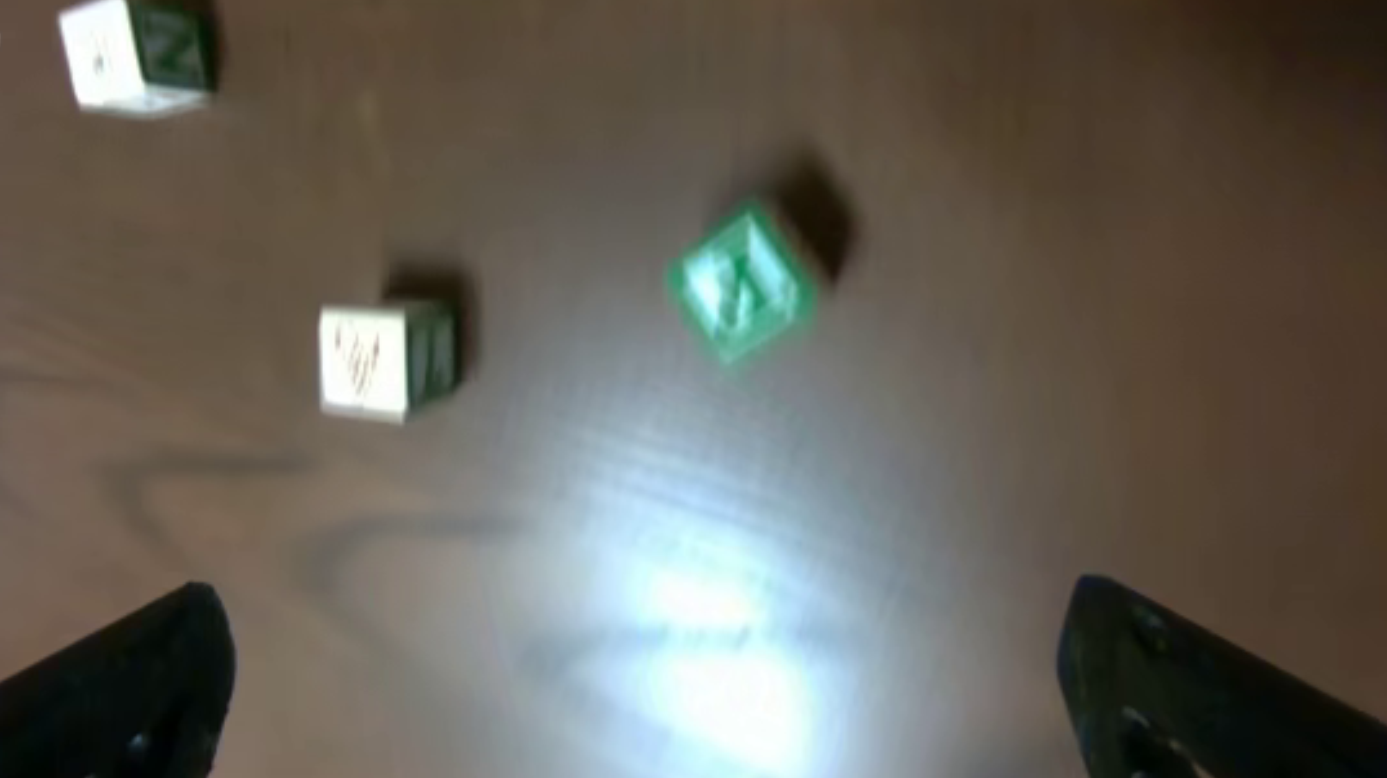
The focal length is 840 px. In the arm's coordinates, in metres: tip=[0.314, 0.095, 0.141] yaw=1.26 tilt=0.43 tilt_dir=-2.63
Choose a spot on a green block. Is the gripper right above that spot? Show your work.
Green block: pixel (743, 282)
Spot straight below the gripper: (804, 400)
Error right in the picture ≈ -0.012 m
Error up in the picture ≈ 0.035 m
Picture right, in the arm's axes = (cos(yaw), sin(yaw)) = (cos(1.26), sin(1.26)) = (0.306, 0.952)
Picture up, in the arm's axes = (-sin(yaw), cos(yaw)) = (-0.952, 0.306)
Move = error right × picture right + error up × picture up = -0.012 × (0.306, 0.952) + 0.035 × (-0.952, 0.306) = (-0.037, -0.001) m
Target = tip + move = (0.314, 0.095) + (-0.037, -0.001) = (0.277, 0.094) m
Distance to move = √((-0.037)² + (-0.001)²) = 0.037 m
Lined up (within 0.02 m)? 0.037 ≥ 0.02, so no
